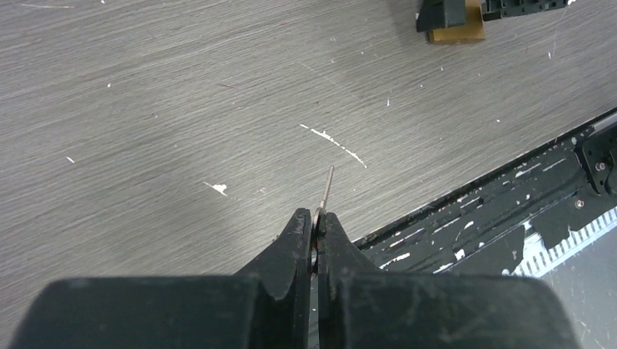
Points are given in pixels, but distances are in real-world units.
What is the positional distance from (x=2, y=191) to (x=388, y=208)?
33.3cm

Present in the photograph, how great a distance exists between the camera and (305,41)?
35.3 cm

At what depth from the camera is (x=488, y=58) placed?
0.41 m

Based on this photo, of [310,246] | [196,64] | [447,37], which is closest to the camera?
[310,246]

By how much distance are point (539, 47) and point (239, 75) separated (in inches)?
14.32

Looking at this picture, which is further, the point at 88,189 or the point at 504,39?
the point at 504,39

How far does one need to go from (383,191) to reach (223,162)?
0.526ft

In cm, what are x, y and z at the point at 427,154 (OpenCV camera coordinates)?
(12.7, -2.1, 38.1)

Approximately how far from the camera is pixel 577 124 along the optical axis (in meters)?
0.43

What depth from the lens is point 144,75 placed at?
31.6cm

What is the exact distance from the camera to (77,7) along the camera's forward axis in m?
0.30

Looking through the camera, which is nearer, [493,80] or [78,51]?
[78,51]

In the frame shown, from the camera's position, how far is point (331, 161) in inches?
13.94

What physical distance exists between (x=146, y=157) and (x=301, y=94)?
0.497 ft

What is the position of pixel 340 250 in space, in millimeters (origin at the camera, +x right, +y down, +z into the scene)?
(9, 21, 97)

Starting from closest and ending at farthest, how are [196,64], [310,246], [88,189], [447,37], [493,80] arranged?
1. [310,246]
2. [88,189]
3. [196,64]
4. [447,37]
5. [493,80]

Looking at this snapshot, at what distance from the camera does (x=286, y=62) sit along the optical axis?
34.8cm

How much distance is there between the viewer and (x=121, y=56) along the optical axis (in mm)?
312

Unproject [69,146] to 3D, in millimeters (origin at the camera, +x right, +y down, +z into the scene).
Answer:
(-197, -23, 299)

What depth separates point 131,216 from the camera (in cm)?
30.8

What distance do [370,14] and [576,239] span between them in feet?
1.19

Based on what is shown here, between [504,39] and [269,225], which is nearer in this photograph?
[269,225]

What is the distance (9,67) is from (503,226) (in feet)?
1.62
